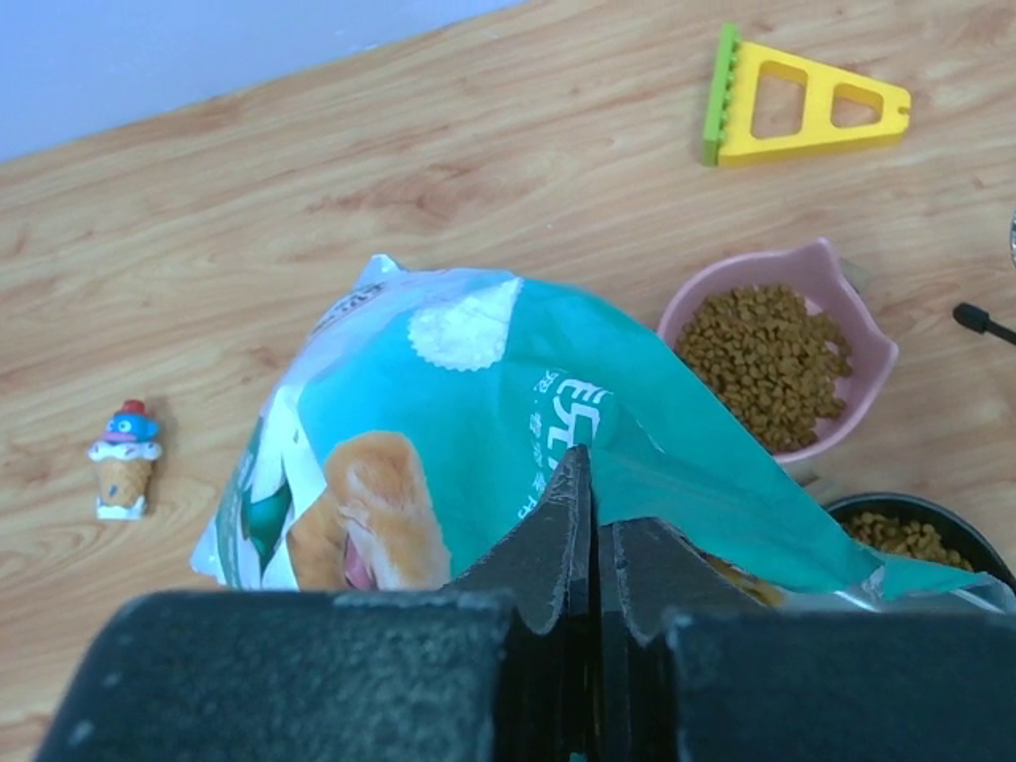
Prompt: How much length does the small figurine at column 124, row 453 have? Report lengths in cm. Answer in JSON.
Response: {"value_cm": 7.8}

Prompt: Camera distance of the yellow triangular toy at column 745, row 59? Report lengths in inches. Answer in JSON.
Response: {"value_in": 19.2}

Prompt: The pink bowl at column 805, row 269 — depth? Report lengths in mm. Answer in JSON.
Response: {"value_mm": 405}

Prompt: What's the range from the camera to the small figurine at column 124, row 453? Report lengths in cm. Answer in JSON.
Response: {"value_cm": 44.4}

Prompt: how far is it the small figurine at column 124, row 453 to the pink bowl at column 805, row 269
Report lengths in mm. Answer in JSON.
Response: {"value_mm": 449}

